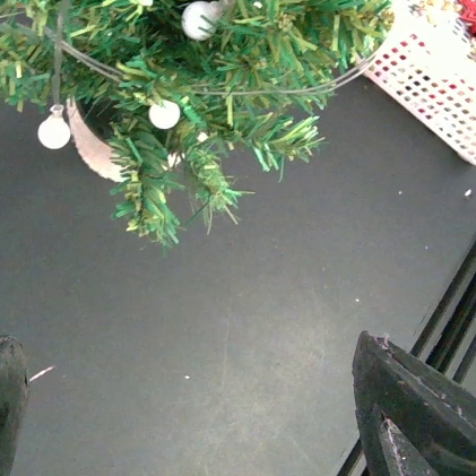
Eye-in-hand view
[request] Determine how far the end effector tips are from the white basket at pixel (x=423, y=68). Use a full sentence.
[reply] From the fingertips, the distance to the white basket comes to 16.7 inches.
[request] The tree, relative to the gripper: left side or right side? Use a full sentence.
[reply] Measured against the claw, the tree lies right.
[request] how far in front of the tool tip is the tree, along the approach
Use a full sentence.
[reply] The remaining forward travel before the fingers are even with the tree is 4.7 inches.
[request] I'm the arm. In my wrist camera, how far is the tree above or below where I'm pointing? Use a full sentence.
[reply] The TCP, moving up or down in the tool frame to center on the tree, needs to go 1.4 inches up.
